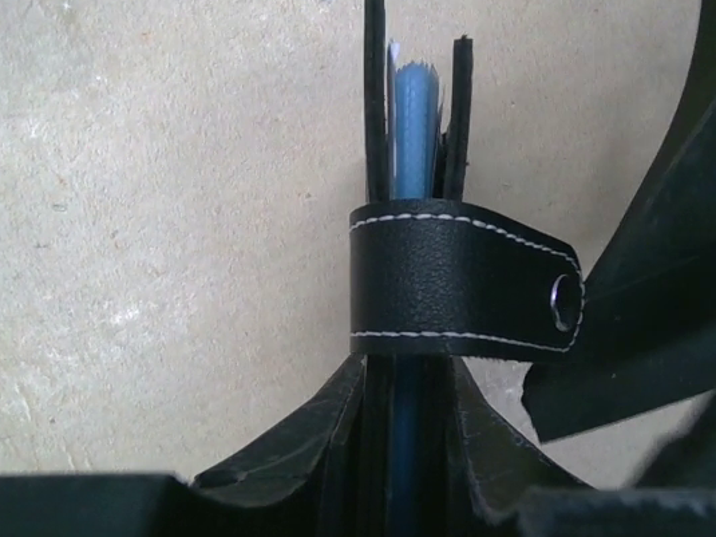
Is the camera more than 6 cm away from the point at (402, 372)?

Yes

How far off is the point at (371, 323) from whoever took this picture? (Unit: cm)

8.6 cm from the camera.

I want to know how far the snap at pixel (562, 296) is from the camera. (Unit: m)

Maybe 0.100 m.

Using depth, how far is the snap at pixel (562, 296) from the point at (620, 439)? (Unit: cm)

It's about 11.4 cm.

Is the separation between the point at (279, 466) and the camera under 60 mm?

No

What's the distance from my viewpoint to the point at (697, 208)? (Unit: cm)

I'd estimate 10.1 cm.

